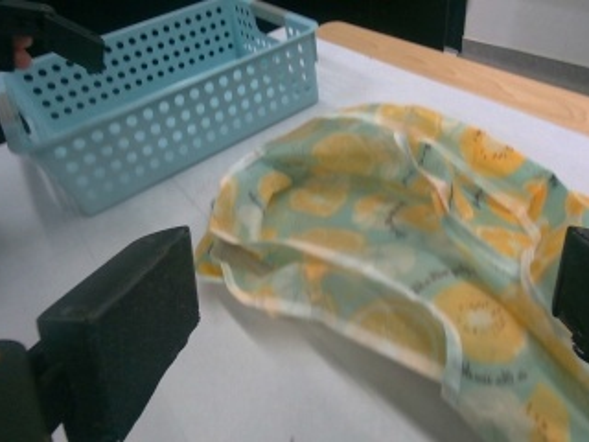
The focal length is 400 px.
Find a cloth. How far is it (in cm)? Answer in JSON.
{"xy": [389, 225], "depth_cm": 27.0}
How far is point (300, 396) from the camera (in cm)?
22.9
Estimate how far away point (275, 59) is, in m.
0.394
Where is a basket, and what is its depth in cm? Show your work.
Position in the image: (201, 80)
Edge pixels: (17, 153), (316, 49)
Size in pixels = √((316 − 17)² + (153 − 49)²) = 317 px
Physical size ≈ 27.8 cm
Depth = focal length × physical size ÷ size in pixels = 400 × 27.8 ÷ 317 = 35.1 cm
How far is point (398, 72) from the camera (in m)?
0.489
